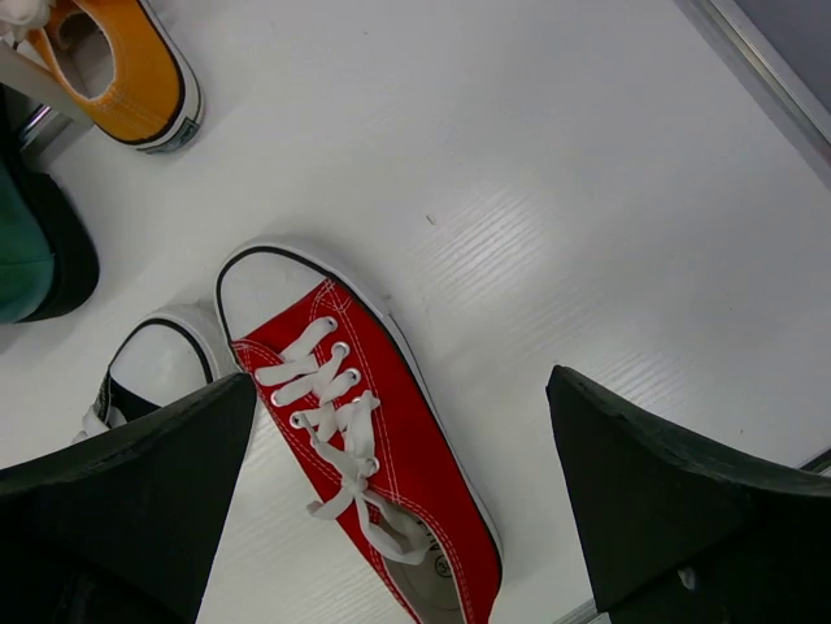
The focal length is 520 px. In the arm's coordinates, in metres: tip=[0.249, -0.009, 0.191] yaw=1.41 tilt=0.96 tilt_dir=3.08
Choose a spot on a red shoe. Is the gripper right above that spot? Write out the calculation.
Red shoe: at (321, 345)
Where the gripper would land: (449, 367)
Error right in the picture ≈ -0.065 m
Error up in the picture ≈ 0.014 m
Picture right, in the arm's axes = (cos(yaw), sin(yaw)) = (cos(1.41), sin(1.41)) = (0.160, 0.987)
Picture up, in the arm's axes = (-sin(yaw), cos(yaw)) = (-0.987, 0.160)
Move = error right × picture right + error up × picture up = -0.065 × (0.160, 0.987) + 0.014 × (-0.987, 0.160) = (-0.024, -0.062) m
Goal = tip + move = (0.249, -0.009) + (-0.024, -0.062) = (0.225, -0.071) m
Distance to move = √((-0.024)² + (-0.062)²) = 0.066 m
Lined up (within 0.02 m)? 0.066 ≥ 0.02, so no
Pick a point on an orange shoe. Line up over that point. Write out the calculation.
Orange shoe: at (105, 48)
Where the gripper would land: (449, 367)
Error right in the picture ≈ -0.200 m
Error up in the picture ≈ 0.194 m
Picture right, in the arm's axes = (cos(yaw), sin(yaw)) = (cos(1.41), sin(1.41)) = (0.160, 0.987)
Picture up, in the arm's axes = (-sin(yaw), cos(yaw)) = (-0.987, 0.160)
Move = error right × picture right + error up × picture up = -0.200 × (0.160, 0.987) + 0.194 × (-0.987, 0.160) = (-0.223, -0.166) m
Goal = tip + move = (0.249, -0.009) + (-0.223, -0.166) = (0.026, -0.175) m
Distance to move = √((-0.223)² + (-0.166)²) = 0.278 m
Lined up before the move (within 0.02 m)? 0.278 ≥ 0.02, so no
